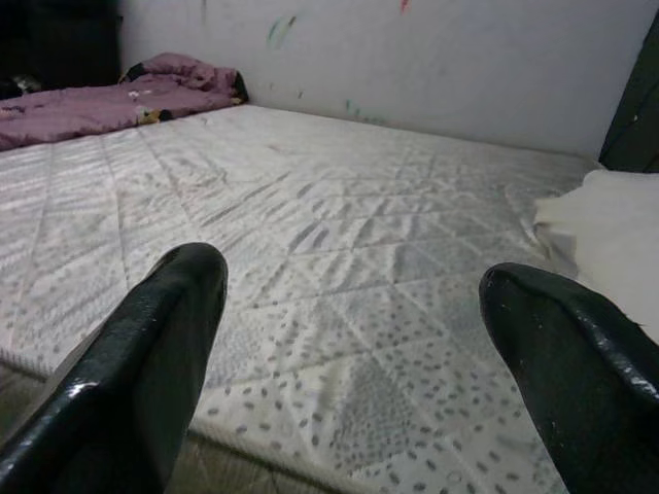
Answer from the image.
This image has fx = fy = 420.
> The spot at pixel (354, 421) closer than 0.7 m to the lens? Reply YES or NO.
YES
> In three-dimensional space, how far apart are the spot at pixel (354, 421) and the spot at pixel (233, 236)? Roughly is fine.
0.34 m
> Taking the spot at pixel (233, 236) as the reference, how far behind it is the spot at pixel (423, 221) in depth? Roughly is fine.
0.13 m
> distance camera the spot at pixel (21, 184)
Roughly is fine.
0.68 m
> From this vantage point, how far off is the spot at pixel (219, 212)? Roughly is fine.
0.65 m
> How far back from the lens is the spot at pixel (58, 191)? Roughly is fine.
0.66 m
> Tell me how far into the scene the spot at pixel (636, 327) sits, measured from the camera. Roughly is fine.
0.07 m
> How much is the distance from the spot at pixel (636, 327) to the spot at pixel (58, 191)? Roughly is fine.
0.77 m
